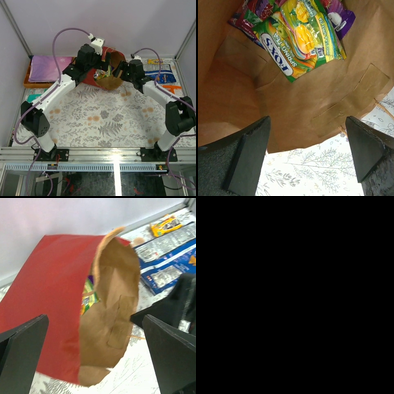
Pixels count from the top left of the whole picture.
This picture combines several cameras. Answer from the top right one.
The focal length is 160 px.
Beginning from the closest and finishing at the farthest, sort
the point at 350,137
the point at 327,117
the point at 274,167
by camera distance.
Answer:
the point at 350,137 → the point at 327,117 → the point at 274,167

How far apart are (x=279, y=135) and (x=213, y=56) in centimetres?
21.1

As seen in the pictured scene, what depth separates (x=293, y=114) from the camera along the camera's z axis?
1.097 feet

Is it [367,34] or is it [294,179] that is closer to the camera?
[367,34]

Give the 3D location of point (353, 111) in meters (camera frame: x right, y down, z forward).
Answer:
(0.096, 0.023, 0.263)

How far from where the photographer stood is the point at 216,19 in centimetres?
27.2

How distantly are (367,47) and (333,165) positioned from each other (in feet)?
0.710

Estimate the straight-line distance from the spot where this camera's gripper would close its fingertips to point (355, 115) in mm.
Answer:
140

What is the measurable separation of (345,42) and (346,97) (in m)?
0.105

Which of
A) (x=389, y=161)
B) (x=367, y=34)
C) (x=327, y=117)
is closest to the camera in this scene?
(x=389, y=161)

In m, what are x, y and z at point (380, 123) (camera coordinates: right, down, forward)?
(0.140, 0.043, 0.253)

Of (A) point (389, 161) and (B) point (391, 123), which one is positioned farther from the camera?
(B) point (391, 123)

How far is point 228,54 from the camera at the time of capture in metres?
0.389

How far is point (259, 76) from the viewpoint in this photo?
0.430m

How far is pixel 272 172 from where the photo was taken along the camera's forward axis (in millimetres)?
383

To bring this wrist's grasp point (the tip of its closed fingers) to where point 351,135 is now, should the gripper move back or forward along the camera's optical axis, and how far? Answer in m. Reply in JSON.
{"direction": "back", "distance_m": 0.019}

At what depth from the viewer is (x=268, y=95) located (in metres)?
0.392

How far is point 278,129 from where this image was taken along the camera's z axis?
31.8 cm

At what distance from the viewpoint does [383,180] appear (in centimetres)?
7.2

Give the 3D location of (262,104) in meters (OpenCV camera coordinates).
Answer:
(-0.077, 0.015, 0.380)

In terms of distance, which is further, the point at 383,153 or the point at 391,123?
the point at 391,123

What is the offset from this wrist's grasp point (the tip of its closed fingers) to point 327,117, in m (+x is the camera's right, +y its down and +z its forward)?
(0.046, 0.014, 0.134)

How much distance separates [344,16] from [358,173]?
0.269m

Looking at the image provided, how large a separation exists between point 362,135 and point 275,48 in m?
0.264

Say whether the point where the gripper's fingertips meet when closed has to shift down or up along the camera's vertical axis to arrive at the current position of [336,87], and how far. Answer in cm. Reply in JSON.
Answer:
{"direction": "up", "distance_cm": 4.1}

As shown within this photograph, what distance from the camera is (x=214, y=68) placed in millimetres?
356

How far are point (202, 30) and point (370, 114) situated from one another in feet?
0.942
